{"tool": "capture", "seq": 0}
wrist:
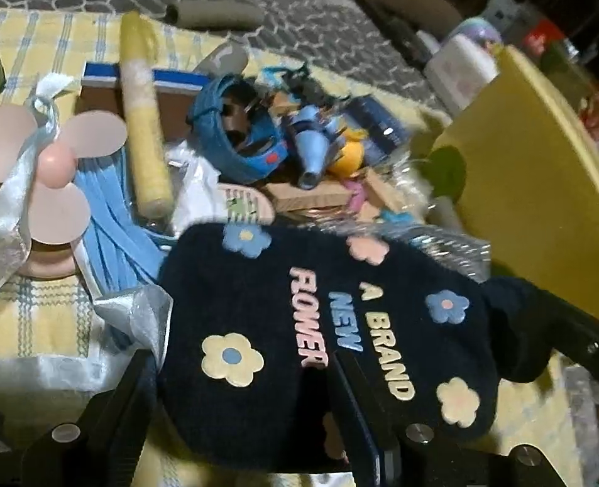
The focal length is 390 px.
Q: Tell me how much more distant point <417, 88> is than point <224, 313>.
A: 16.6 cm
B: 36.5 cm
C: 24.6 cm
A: B
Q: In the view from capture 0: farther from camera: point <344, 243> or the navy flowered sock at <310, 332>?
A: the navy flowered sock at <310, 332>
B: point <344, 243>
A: B
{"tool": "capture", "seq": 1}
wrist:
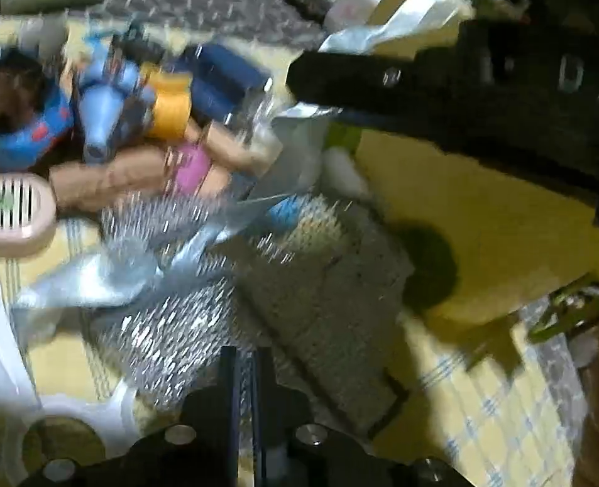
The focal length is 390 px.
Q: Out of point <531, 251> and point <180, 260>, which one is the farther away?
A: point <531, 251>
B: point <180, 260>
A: A
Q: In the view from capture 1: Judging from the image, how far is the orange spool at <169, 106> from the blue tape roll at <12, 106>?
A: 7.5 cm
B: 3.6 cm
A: A
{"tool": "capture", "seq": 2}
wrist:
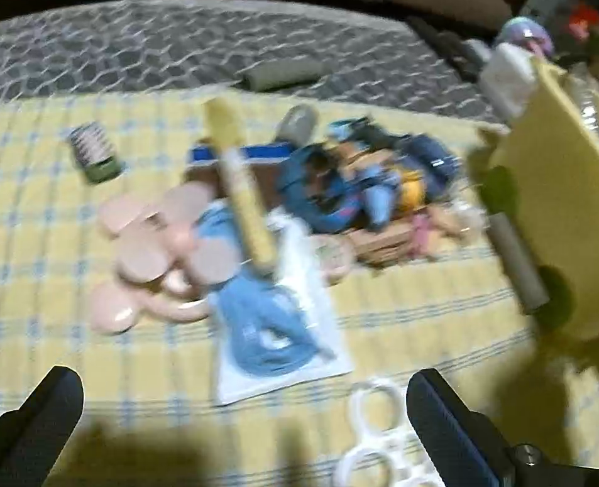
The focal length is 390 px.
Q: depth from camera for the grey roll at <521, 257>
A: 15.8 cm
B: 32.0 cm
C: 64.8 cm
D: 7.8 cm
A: B
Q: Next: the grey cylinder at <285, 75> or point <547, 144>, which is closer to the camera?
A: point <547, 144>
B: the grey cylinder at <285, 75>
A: A
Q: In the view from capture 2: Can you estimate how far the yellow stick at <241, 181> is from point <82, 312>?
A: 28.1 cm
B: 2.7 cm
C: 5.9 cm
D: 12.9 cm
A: D
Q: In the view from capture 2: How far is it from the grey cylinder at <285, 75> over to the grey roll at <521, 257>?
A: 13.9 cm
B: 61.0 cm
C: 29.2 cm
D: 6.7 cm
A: C
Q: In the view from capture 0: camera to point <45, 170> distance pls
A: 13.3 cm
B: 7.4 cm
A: A
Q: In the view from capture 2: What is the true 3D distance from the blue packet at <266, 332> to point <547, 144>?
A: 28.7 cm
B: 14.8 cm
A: A
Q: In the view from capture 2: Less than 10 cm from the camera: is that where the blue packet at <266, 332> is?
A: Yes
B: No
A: B
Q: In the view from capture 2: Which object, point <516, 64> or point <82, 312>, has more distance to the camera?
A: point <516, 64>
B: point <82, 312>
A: A
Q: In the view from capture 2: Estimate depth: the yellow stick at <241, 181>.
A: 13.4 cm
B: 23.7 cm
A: B
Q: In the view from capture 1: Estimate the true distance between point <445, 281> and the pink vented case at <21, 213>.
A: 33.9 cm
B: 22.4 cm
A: B
